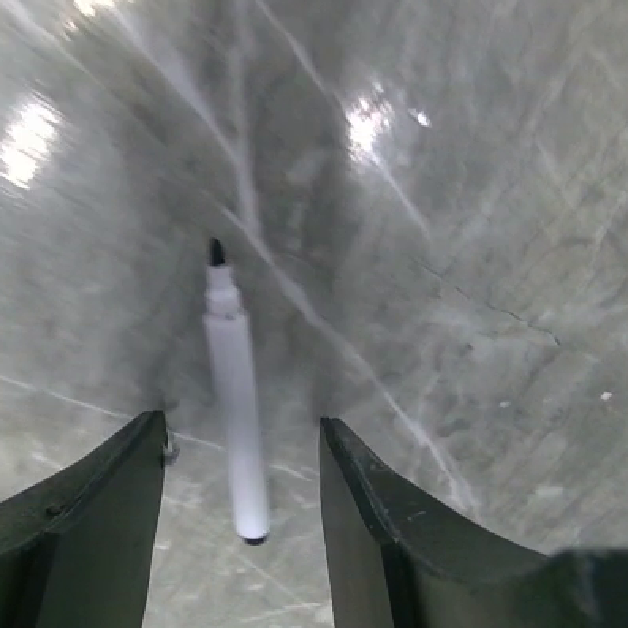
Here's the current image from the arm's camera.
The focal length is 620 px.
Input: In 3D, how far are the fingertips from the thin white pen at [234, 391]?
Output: 12 millimeters
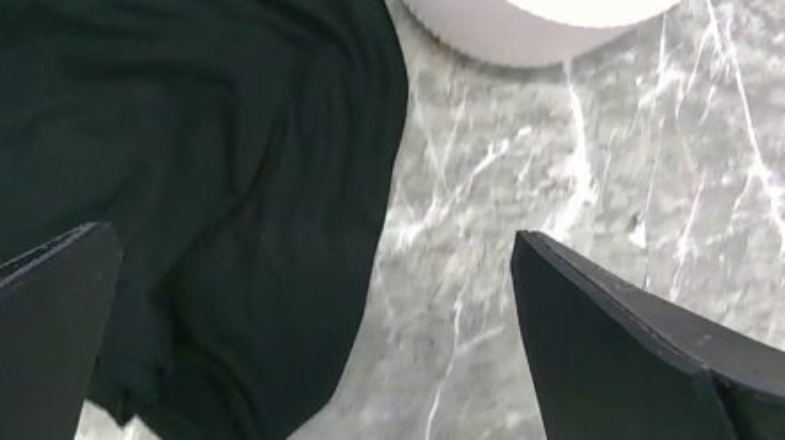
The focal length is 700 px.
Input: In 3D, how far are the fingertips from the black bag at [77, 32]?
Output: 208 millimeters
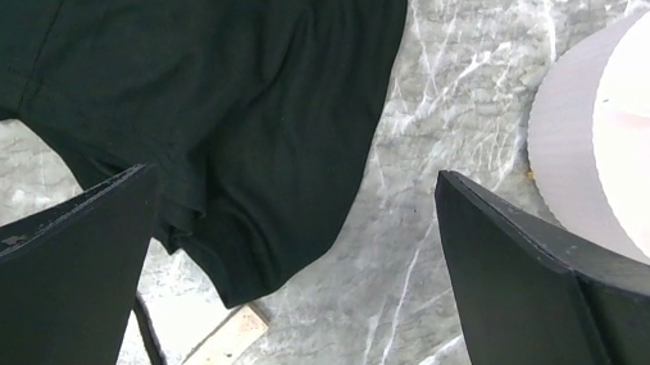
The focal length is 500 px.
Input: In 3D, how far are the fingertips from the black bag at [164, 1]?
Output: 176 millimeters
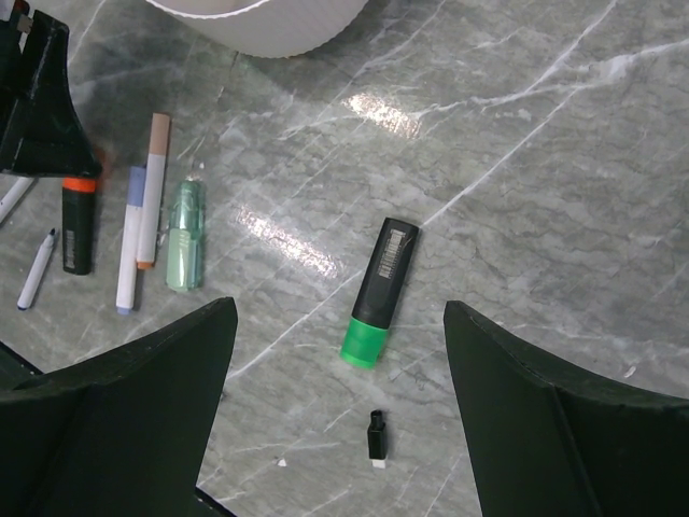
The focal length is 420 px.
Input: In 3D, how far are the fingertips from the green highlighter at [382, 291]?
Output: 138 millimeters
